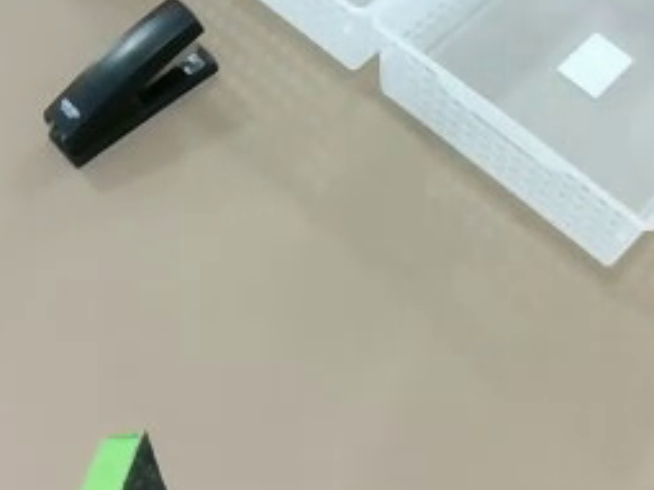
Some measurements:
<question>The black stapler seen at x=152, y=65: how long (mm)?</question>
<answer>About 118 mm.</answer>
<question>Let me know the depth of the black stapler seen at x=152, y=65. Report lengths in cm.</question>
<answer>About 56.7 cm.</answer>
